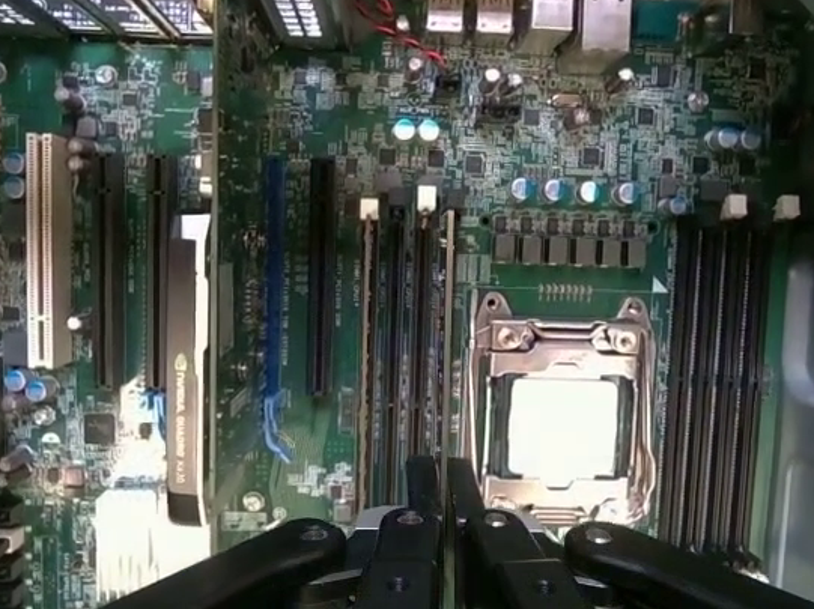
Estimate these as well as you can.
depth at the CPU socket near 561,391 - 23.0 centimeters
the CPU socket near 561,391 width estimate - 7.2 centimeters
